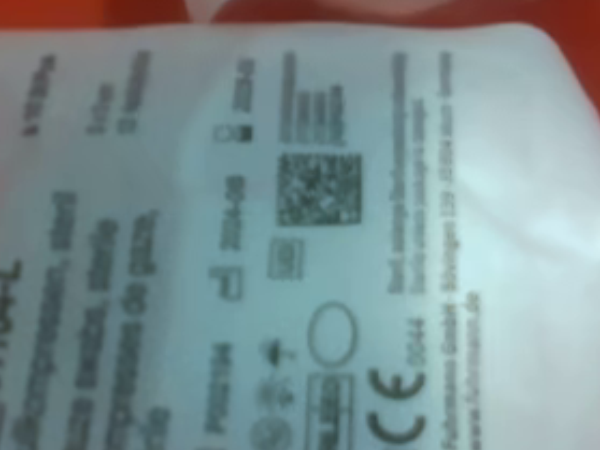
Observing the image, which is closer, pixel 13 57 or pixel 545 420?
pixel 545 420

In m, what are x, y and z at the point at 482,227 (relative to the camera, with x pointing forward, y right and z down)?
(0.128, 0.018, 0.000)

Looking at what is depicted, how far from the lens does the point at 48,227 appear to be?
12.8cm

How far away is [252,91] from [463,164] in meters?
0.02

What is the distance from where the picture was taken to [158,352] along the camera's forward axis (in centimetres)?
12.0

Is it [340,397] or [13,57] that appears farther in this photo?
[13,57]

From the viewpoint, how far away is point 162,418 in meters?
0.12

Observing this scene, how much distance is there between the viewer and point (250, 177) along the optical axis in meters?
0.13

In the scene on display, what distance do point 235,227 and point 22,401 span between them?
0.088 ft

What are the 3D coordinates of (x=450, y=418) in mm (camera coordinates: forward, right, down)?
(117, 13, 17)

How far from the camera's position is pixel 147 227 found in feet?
0.42

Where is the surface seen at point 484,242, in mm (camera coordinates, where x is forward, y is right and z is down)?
(127, 18, 2)

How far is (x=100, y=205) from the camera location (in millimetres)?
129

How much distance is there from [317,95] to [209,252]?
0.074 feet

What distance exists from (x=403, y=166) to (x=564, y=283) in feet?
0.06

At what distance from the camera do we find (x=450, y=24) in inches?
6.62

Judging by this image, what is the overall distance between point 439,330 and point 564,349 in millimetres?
12

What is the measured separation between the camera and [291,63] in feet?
0.47

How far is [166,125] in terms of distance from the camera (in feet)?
0.44

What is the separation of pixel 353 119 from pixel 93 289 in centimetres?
3.2
